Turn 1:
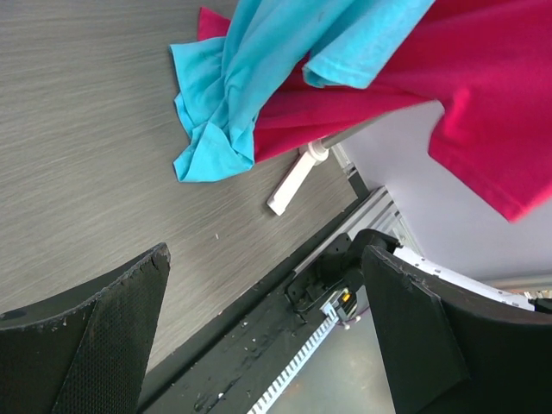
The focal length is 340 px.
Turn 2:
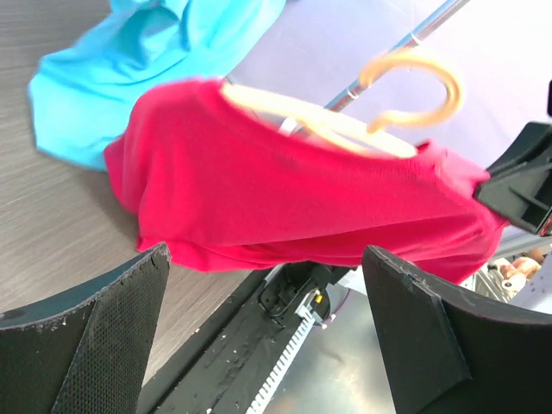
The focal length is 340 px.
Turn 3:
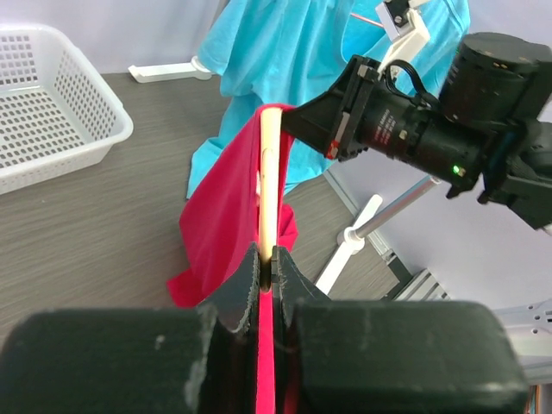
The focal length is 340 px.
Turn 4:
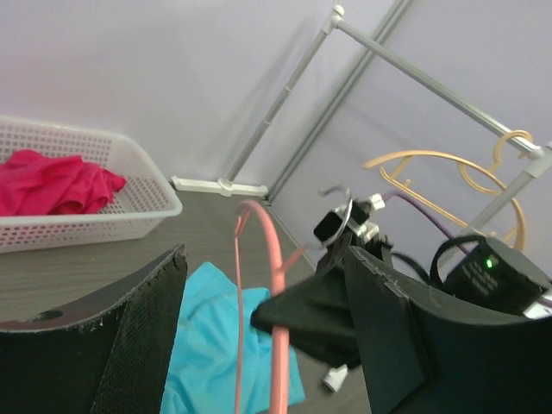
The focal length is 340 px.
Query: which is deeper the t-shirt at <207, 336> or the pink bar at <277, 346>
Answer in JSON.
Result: {"estimate": "t-shirt"}
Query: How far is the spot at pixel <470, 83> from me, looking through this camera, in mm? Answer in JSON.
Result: {"estimate_mm": 820}
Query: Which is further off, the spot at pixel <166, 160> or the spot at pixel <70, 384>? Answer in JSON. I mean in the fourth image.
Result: {"estimate": "spot at pixel <166, 160>"}
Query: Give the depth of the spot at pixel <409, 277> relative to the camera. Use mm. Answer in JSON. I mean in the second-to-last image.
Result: {"estimate_mm": 837}
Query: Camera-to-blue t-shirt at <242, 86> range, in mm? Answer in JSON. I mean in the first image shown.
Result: {"estimate_mm": 493}
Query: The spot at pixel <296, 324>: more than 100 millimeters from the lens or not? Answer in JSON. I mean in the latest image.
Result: {"estimate": true}
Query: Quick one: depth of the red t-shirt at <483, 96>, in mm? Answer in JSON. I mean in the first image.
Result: {"estimate_mm": 333}
